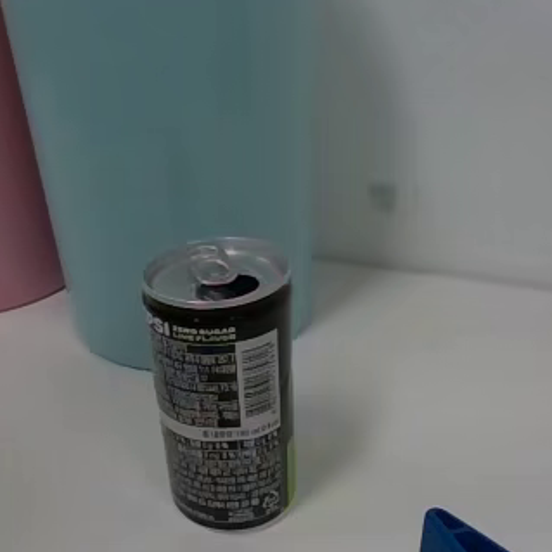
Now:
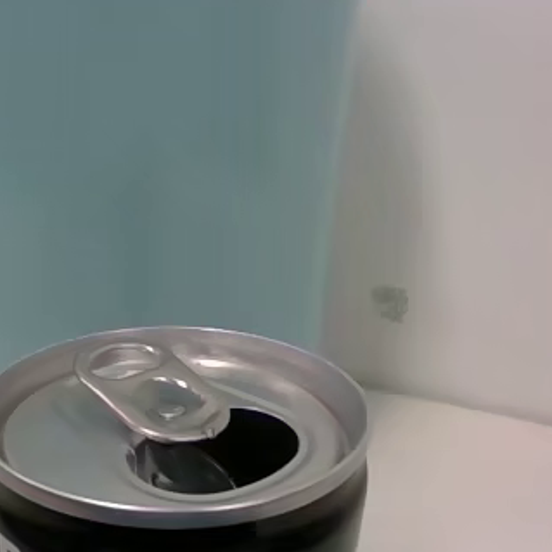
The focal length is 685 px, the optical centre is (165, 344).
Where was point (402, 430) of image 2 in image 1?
[392, 293]
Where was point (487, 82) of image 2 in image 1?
[438, 17]
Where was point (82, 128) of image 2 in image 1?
[130, 59]
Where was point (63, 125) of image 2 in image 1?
[118, 58]
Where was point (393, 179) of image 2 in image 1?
[377, 98]
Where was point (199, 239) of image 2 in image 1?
[206, 127]
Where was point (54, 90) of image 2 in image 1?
[112, 37]
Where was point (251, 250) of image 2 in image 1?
[242, 134]
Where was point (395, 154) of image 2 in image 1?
[377, 79]
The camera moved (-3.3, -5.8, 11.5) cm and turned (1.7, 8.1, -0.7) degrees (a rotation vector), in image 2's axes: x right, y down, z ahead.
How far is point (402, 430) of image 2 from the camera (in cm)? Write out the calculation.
Match in image 1: (392, 293)
Lens distortion: small
Corrected for the turn = (392, 293) rotated by (-1.7, -8.1, 0.7) degrees = (289, 317)
Parallax in x = 289 - 402 = -113 px
Pixels from centre = 289 - 165 = 124 px
Depth = (focal length * move right - pixels from centre * move ahead) / parallax = (685 * (-3.3) - 124 * 11.5) / (-113) = (-2260.5 - 1426) / (-113) = -3686.5 / (-113) = 32.6 cm
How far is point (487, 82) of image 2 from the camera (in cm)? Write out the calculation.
Match in image 1: (438, 17)
Lens distortion: too large to triangulate
Estimated depth: about 27.1 cm
